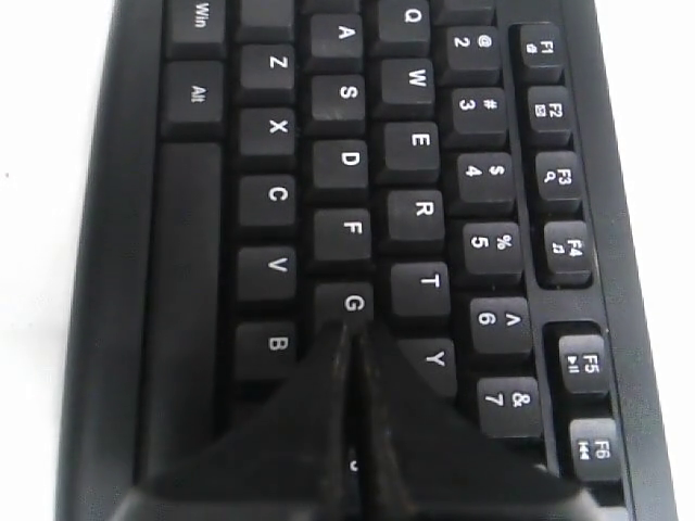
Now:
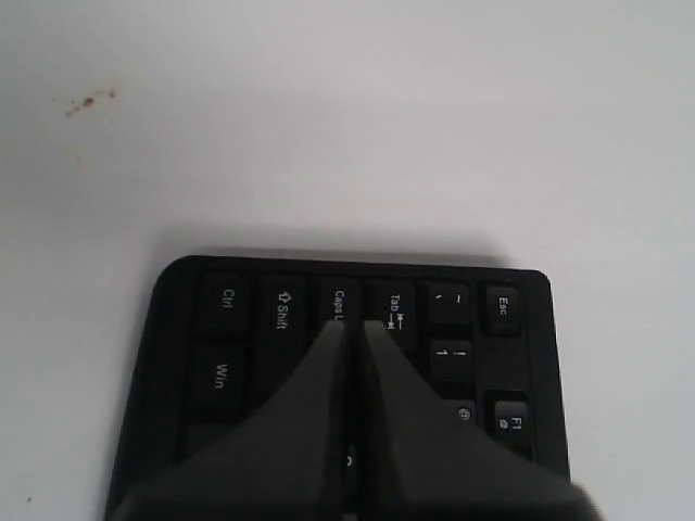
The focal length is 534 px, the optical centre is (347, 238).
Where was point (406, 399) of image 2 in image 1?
on the gripper
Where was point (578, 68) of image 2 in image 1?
out of view
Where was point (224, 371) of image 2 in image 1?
[206, 12]
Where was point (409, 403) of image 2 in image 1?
on the gripper
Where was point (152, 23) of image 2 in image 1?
out of view
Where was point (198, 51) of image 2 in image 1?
out of view
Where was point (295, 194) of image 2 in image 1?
out of view
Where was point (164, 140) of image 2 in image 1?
out of view
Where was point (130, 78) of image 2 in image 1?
out of view
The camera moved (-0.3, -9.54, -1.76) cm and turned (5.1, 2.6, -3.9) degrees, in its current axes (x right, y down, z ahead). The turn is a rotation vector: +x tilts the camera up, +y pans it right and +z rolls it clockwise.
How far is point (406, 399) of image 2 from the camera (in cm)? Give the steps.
Same point in image 1: it moves with the camera, so can't triangulate
Depth by eye ~ 8.2 cm
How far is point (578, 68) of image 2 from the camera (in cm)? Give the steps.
Same point in image 1: out of view, so can't triangulate
Depth by eye ~ 24.8 cm
